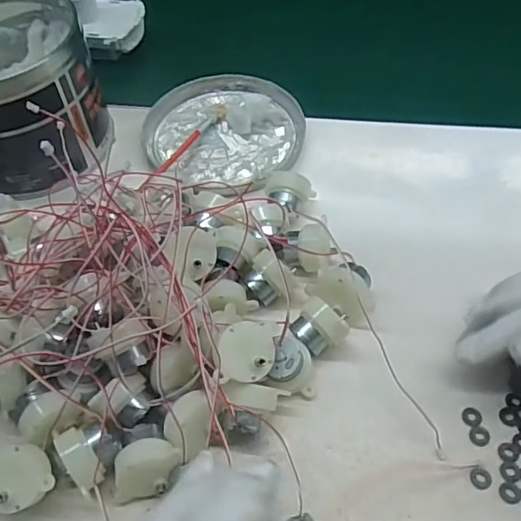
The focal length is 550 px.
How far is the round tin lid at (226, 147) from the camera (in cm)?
45.9
